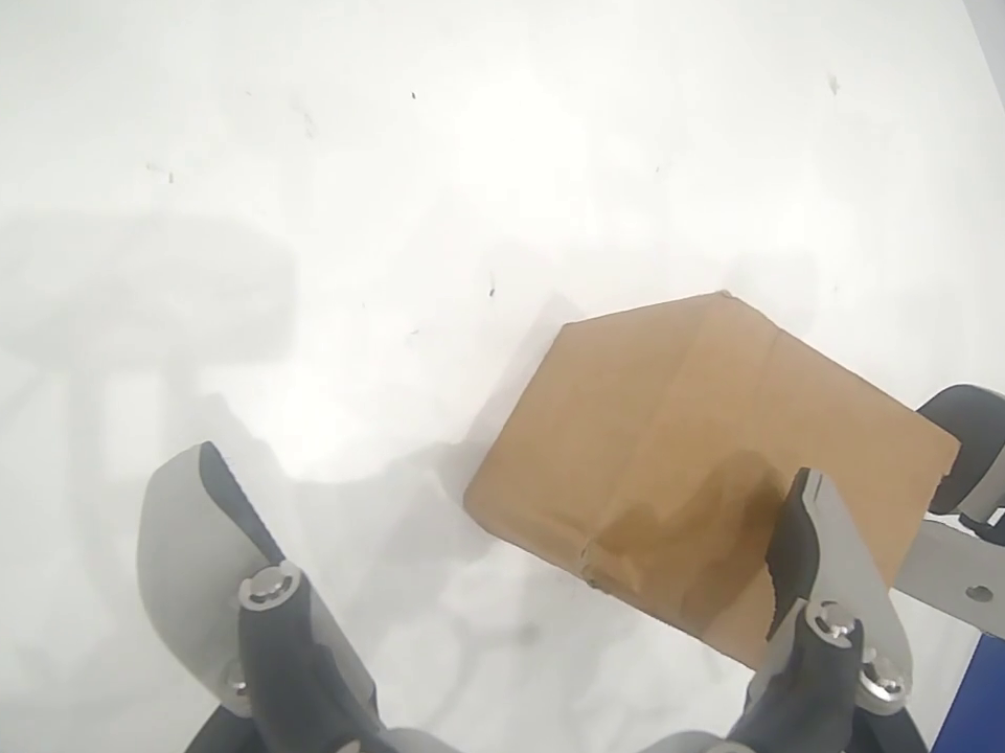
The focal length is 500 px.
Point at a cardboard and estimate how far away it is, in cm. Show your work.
Pixel: (646, 461)
Edges: (642, 609), (784, 333)
Size in the image = sqrt((784 - 642)**2 + (609 - 333)**2) = 310 px
Real size ~ 7.7 cm
Depth = focal length * real size / size in the image = 500 * 7.7 / 310 = 12.4 cm
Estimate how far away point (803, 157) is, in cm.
25.0
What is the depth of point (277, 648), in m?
0.075
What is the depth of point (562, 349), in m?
0.174
